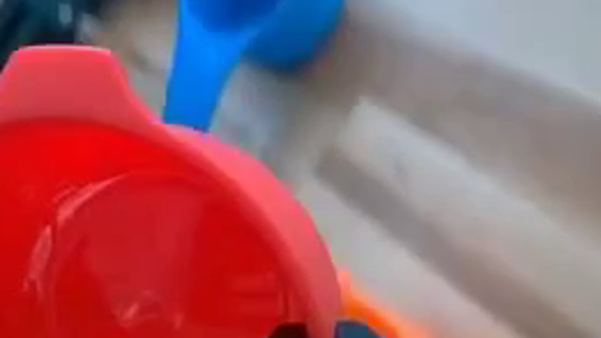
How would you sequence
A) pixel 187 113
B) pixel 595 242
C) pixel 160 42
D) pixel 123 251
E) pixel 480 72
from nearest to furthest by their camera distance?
pixel 123 251 < pixel 595 242 < pixel 480 72 < pixel 187 113 < pixel 160 42

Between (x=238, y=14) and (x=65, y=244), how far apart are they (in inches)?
10.25

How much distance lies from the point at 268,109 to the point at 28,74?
0.278 metres

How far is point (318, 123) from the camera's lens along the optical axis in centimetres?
36.2

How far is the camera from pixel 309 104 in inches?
14.55

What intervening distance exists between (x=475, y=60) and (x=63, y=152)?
0.779 feet

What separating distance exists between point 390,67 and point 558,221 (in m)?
0.108

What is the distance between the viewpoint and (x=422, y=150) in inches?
12.90

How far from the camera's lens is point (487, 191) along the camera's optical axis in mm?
306

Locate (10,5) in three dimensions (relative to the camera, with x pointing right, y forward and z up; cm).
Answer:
(-20.1, 51.2, 11.2)

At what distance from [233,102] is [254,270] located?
27.1 centimetres

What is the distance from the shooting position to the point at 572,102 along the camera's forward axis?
0.984ft

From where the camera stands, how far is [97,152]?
0.127m

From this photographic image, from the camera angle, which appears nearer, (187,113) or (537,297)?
(537,297)

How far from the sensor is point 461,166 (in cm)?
31.5

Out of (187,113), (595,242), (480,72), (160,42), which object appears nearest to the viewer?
(595,242)

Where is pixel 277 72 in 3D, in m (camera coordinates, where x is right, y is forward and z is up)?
(-0.012, 0.388, 0.049)

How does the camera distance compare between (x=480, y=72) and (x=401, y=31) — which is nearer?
(x=480, y=72)

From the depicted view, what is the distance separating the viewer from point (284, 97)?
379 millimetres

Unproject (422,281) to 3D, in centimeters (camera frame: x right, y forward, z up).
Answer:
(5.0, 30.7, -4.7)

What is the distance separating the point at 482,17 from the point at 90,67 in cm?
25.9

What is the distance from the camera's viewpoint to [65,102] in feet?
0.344

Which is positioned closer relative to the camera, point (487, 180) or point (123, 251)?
point (123, 251)
